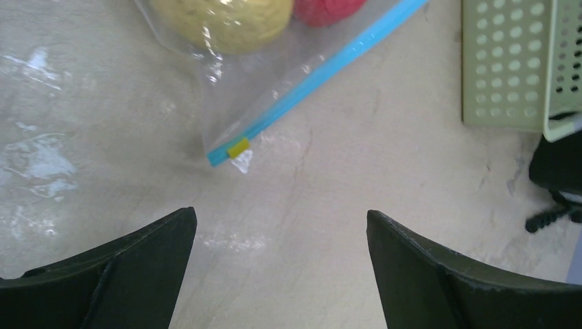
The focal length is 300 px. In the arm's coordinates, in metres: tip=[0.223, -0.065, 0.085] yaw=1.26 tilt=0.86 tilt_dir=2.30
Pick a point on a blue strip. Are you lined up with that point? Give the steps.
Blue strip: at (379, 31)
Going straight down, the gripper lands at: (230, 187)
Gap right in the image ≈ 0.096 m
Gap up in the image ≈ 0.112 m
Image right, in the arm's axes = (cos(yaw), sin(yaw)) = (cos(1.26), sin(1.26)) = (0.306, 0.952)
Image up, in the arm's axes = (-sin(yaw), cos(yaw)) = (-0.952, 0.306)
Move = gap right * image right + gap up * image up = 0.096 * (0.306, 0.952) + 0.112 * (-0.952, 0.306) = (-0.077, 0.126) m
Goal = tip + move = (0.223, -0.065) + (-0.077, 0.126) = (0.146, 0.061) m
Length of the move = sqrt((-0.077)^2 + 0.126^2) = 0.148 m
Lined up (within 0.02 m)? 0.148 >= 0.02, so no
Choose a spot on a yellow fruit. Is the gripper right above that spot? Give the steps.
Yellow fruit: at (229, 27)
Going straight down, the gripper lands at: (230, 187)
Gap right in the image ≈ -0.019 m
Gap up in the image ≈ 0.091 m
Image right, in the arm's axes = (cos(yaw), sin(yaw)) = (cos(1.26), sin(1.26)) = (0.306, 0.952)
Image up, in the arm's axes = (-sin(yaw), cos(yaw)) = (-0.952, 0.306)
Move = gap right * image right + gap up * image up = -0.019 * (0.306, 0.952) + 0.091 * (-0.952, 0.306) = (-0.092, 0.010) m
Goal = tip + move = (0.223, -0.065) + (-0.092, 0.010) = (0.131, -0.055) m
Length of the move = sqrt((-0.092)^2 + 0.010^2) = 0.093 m
Lined up (within 0.02 m)? 0.093 >= 0.02, so no
